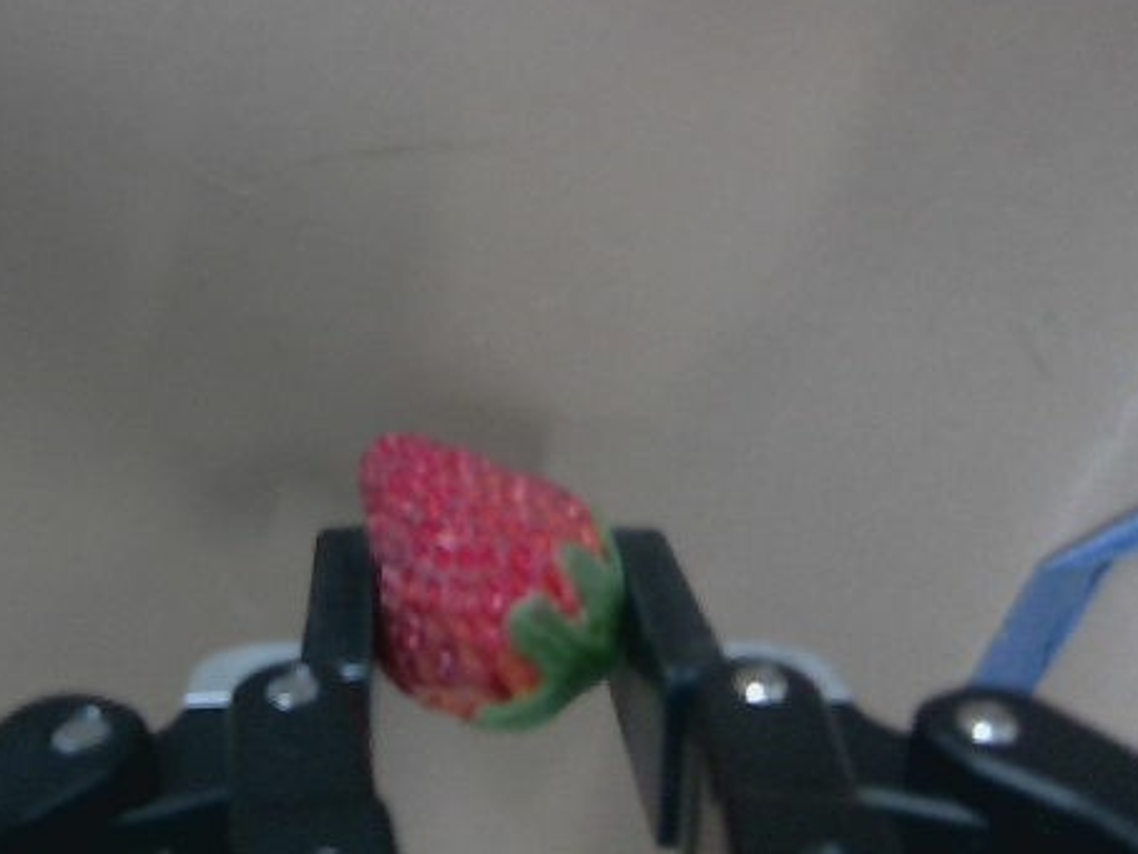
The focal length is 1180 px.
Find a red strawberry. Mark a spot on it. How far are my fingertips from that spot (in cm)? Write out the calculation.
Where the fingertips would meet: pixel (494, 612), depth ≈ 15.9 cm
Red strawberry: pixel (498, 568), depth ≈ 13.2 cm
Forward = object depth - fingertip depth = 13.2 - 15.9 = -2.7 cm
Right of the fingertips ≈ -0.1 cm
Down from the fingertips ≈ -1.1 cm
Distance = sqrt(forward^2 + right^2 + down^2) = sqrt((-2.7)^2 + (-0.1)^2 + (-1.1)^2) = 2.9 cm
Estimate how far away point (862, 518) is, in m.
0.163
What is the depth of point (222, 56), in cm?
14.5
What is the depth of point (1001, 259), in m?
0.150
